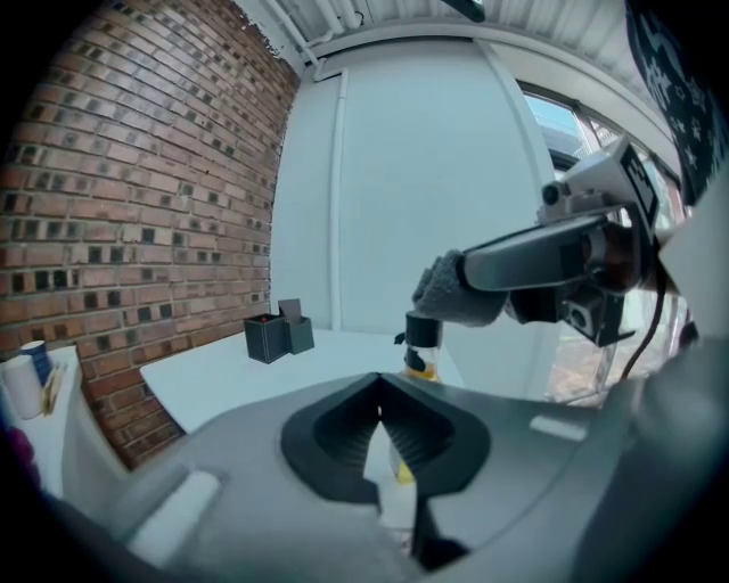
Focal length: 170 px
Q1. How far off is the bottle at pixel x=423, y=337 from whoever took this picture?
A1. around 13cm

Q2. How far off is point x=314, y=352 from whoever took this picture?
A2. around 49cm

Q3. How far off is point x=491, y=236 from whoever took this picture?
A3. around 55cm

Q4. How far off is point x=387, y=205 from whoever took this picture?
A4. around 65cm

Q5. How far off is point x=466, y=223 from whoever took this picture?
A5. around 58cm

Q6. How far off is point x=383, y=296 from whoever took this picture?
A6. around 68cm

